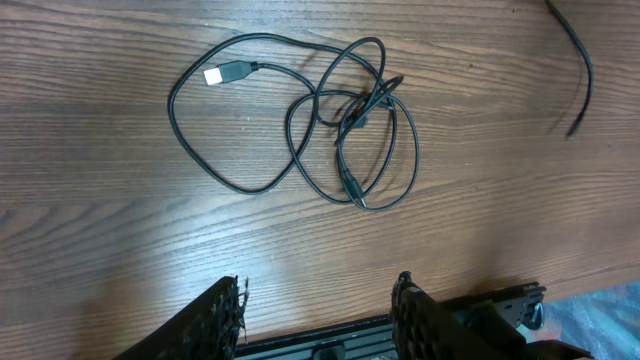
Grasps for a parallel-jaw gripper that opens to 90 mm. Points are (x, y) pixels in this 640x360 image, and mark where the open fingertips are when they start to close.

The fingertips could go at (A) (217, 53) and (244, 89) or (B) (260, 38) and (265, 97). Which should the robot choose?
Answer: A

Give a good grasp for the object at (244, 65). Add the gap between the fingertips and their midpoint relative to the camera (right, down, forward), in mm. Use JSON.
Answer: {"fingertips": [[227, 48], [236, 91]], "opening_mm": 38, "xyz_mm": [-80, -99, 292]}

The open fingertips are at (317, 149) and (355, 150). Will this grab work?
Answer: Yes

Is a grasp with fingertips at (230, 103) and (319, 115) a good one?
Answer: No

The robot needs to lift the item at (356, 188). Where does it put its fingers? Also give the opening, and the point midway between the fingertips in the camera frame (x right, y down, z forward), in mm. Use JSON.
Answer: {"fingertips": [[326, 110], [374, 116]], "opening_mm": 56, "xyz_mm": [31, -70, 339]}

